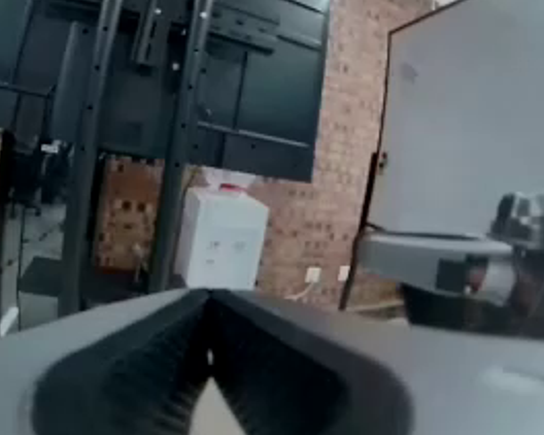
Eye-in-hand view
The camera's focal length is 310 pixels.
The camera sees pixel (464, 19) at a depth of 89.0 cm.
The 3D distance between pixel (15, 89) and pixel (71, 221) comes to 34.0 cm.
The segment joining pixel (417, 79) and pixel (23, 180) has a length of 147.0 cm.
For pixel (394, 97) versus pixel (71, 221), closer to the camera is pixel (71, 221).
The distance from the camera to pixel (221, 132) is 77.8 cm.
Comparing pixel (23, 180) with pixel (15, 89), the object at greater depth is pixel (23, 180).
